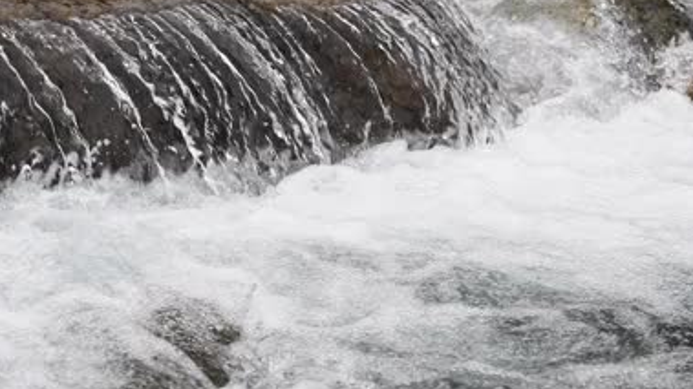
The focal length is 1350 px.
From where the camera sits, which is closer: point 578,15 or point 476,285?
point 476,285

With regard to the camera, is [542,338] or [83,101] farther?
[83,101]

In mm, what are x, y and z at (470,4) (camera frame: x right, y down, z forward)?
(753, -1151, 8117)

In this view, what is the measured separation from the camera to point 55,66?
5600 mm

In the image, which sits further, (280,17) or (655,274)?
(280,17)

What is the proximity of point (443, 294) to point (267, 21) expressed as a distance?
6.57 ft

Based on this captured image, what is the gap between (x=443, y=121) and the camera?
670 centimetres

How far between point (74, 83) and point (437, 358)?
2.11 m

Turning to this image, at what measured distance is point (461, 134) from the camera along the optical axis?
22.1 ft

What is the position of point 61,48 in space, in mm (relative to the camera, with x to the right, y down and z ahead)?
(-1204, -617, 5652)

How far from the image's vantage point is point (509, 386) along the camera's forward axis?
4284 millimetres

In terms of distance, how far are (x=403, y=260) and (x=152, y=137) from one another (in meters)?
1.26

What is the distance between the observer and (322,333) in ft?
15.0

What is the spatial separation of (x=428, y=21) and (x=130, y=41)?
1.82 meters

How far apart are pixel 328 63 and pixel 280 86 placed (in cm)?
34

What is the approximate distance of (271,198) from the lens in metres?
5.81

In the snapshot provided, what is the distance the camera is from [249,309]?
4.69 metres

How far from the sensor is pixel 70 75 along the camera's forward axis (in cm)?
562

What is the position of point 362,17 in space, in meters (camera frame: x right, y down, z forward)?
(0.08, -0.89, 6.69)

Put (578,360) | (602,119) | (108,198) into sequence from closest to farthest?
(578,360)
(108,198)
(602,119)

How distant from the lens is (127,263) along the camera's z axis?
4894 millimetres

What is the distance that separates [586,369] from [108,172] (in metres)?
2.21

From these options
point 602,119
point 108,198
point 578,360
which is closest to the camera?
point 578,360
